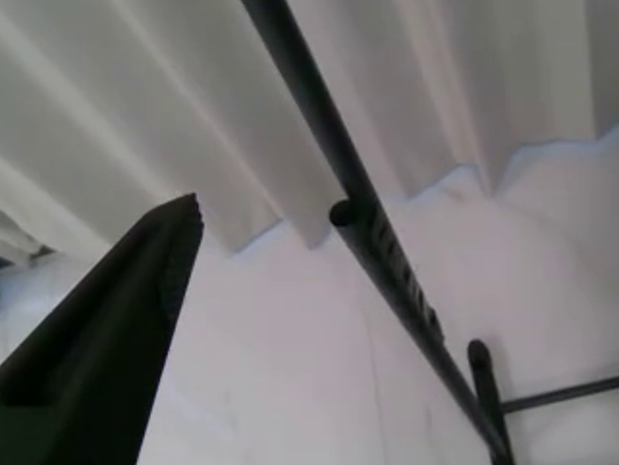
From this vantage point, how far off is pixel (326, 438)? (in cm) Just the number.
115.6
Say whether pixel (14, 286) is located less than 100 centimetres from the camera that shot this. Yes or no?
No.
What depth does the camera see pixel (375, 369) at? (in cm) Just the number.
118.9
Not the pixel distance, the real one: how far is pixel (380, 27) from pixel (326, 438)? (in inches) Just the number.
29.1
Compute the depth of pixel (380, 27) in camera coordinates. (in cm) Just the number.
105.6
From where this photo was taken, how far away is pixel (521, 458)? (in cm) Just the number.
100.0
